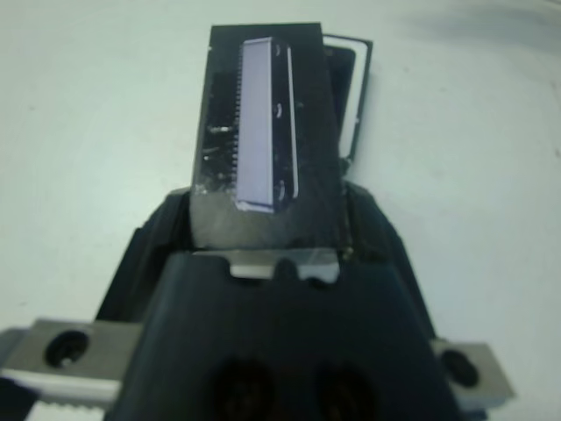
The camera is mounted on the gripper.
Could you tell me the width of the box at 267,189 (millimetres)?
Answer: 53 millimetres or so.
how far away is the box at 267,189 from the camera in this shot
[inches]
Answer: Estimated at 3.6 inches.
